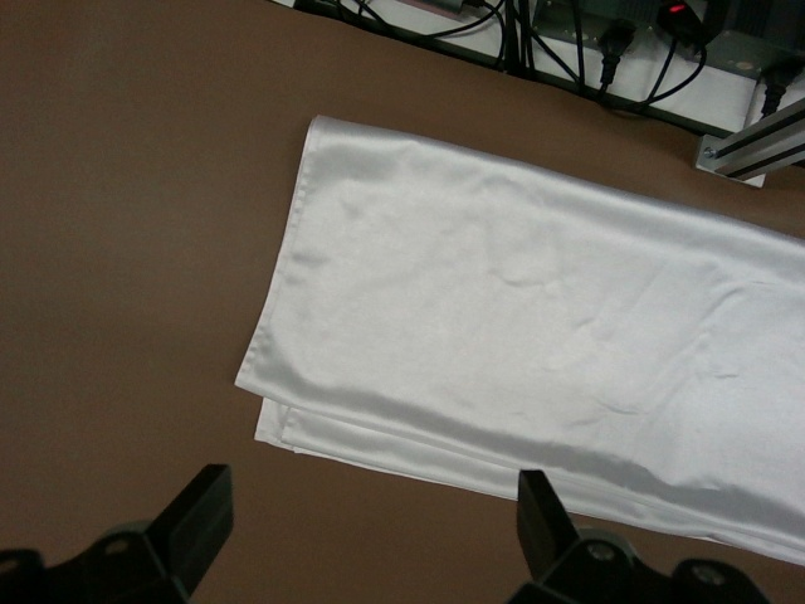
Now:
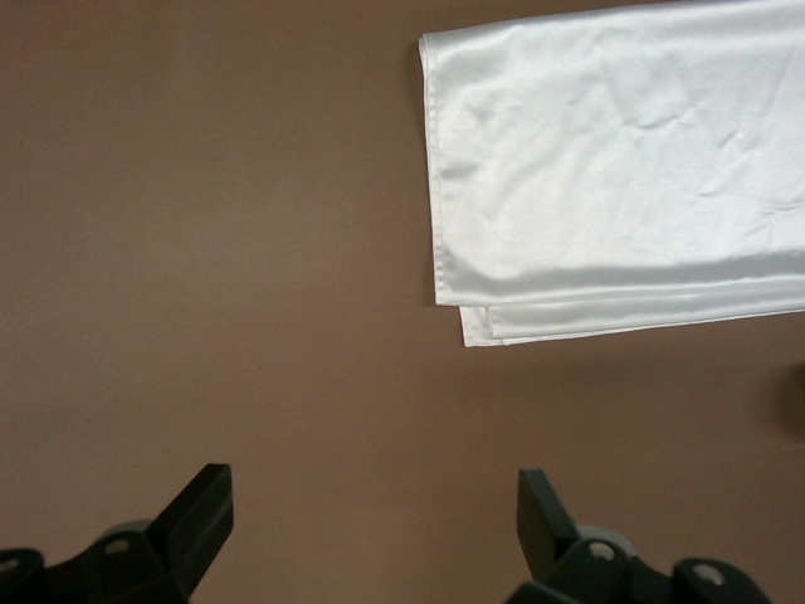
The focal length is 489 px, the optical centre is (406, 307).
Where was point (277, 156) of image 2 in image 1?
[135, 177]
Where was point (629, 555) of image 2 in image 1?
on the gripper
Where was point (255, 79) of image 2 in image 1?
[143, 96]
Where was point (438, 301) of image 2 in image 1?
[237, 382]
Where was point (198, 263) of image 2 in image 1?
[7, 253]
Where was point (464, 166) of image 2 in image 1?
[317, 256]
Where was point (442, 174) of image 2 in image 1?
[292, 255]
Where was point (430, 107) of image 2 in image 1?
[301, 186]
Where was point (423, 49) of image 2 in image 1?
[310, 129]
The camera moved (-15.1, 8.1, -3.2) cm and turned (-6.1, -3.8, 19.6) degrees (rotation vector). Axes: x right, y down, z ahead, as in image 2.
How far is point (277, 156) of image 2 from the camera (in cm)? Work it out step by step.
Match in image 1: (135, 177)
Lens distortion: small
With the camera's turn undone = (135, 177) rotated by (6.1, 3.8, -19.6) degrees = (134, 220)
Parallax in x = 134 - 277 = -143 px
Pixels from centre = 134 - 406 = -272 px
Depth = (focal length * move right - pixels from centre * move ahead) / parallax = (489 * (-15.1) - (-272) * (-3.2)) / (-143) = (-7383.9 - 870.4) / (-143) = -8254.3 / (-143) = 57.7 cm
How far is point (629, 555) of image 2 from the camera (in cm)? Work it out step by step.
Match in image 1: it moves with the camera, so can't triangulate
Depth by eye: about 10.5 cm
